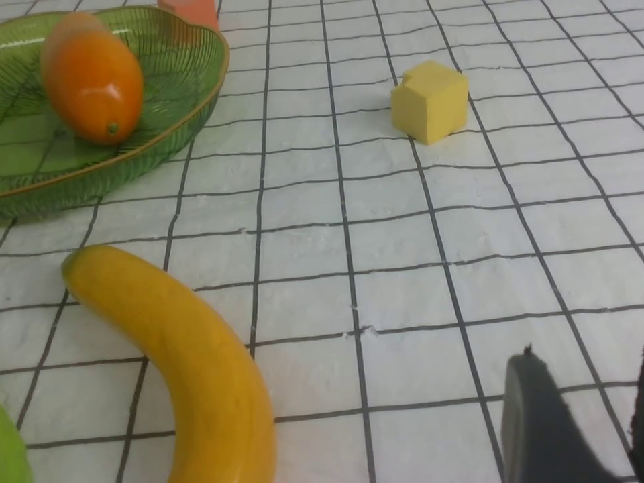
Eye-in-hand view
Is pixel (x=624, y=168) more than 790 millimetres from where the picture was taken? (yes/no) No
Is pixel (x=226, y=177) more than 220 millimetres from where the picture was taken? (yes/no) Yes
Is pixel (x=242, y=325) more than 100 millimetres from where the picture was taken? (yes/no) Yes
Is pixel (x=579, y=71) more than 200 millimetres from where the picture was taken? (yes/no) Yes
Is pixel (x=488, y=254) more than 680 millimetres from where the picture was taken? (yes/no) No
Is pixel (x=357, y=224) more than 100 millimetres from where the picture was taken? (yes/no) Yes
